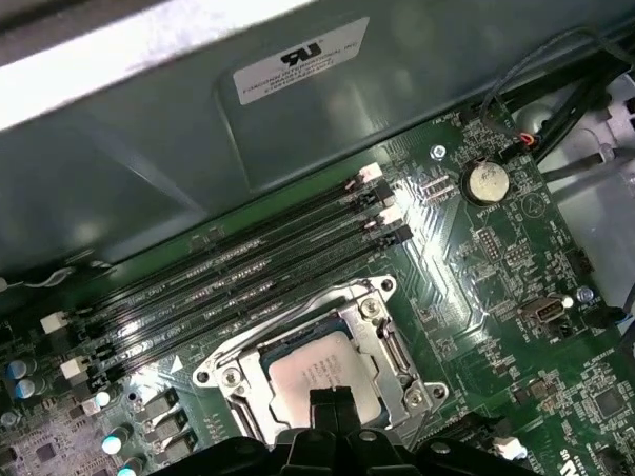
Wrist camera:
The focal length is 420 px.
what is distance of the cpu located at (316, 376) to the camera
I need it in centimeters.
18.3
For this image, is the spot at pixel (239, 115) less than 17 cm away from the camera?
yes
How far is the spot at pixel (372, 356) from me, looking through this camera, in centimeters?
18.7
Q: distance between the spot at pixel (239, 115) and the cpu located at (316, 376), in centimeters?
12.4
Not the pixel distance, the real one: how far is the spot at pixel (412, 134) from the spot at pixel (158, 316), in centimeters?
14.7
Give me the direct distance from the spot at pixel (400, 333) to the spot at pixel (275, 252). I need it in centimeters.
7.0
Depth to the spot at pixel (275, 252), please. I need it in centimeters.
19.3
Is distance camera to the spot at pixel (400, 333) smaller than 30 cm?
yes
